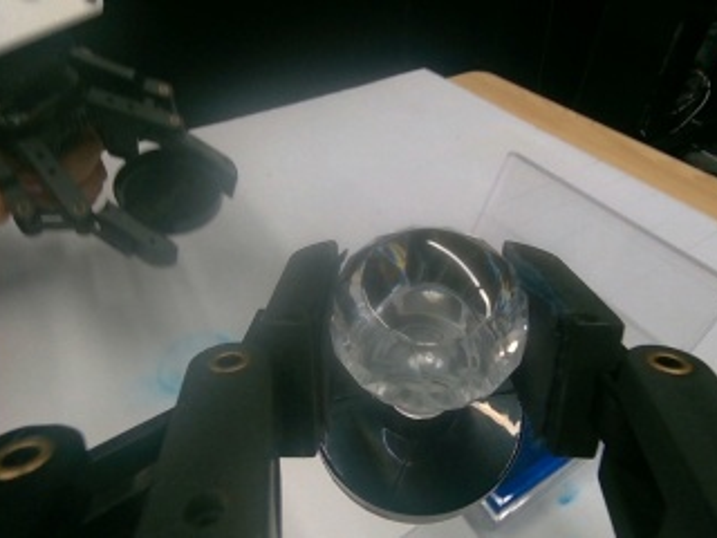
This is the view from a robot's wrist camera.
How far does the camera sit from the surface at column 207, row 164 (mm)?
Roughly 262 millimetres from the viewpoint.
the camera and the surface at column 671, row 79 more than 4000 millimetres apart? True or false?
False
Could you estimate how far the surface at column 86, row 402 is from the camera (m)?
Its depth is about 0.276 metres.
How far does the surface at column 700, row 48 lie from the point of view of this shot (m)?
I'd estimate 1.561 metres.
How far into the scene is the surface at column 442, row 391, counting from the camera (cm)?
Approximately 7.8 centimetres.
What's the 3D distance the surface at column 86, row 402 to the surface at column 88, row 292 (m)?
0.093 metres
